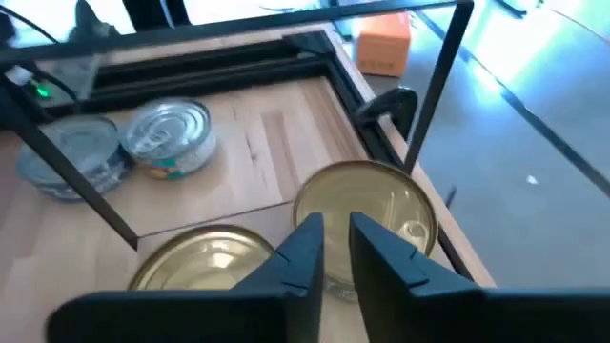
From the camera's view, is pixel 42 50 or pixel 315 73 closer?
pixel 42 50

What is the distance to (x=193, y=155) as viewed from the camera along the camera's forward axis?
29.1cm

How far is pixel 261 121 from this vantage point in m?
0.351

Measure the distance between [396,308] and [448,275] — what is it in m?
0.013

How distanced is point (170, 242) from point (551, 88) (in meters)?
2.245

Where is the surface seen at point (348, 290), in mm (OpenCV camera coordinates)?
(19, 61, 161)

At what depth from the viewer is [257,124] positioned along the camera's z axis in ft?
1.141

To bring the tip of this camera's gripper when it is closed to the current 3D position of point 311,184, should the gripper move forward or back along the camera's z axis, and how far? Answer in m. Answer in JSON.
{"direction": "forward", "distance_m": 0.090}

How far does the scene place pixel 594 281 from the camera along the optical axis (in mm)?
1073

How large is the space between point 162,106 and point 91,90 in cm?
11.6

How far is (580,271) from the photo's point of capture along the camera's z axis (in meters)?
1.095

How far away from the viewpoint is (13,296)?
0.231 m

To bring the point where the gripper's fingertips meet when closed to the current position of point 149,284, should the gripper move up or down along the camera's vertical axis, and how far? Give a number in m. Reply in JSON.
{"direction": "down", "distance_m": 0.039}

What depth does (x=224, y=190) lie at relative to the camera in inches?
11.47

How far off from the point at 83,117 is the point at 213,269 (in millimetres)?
250

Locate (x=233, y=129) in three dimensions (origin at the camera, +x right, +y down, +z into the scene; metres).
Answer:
(-0.086, -0.048, 0.344)

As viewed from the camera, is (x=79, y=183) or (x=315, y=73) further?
(x=315, y=73)

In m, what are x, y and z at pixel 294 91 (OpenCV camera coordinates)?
(-0.021, -0.100, 0.384)

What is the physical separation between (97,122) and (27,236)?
11.7 centimetres

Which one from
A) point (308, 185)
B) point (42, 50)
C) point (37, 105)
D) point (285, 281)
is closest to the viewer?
point (285, 281)

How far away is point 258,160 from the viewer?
1.030ft

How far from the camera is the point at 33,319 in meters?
0.221

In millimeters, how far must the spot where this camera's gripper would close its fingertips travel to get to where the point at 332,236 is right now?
69

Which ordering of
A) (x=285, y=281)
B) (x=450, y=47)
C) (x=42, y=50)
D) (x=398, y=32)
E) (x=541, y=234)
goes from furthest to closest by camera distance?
(x=398, y=32)
(x=541, y=234)
(x=450, y=47)
(x=42, y=50)
(x=285, y=281)

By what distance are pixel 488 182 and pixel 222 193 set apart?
1.363 meters

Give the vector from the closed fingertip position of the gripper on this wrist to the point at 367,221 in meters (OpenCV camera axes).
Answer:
(0.007, -0.003, -0.013)

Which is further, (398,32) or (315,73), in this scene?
(398,32)
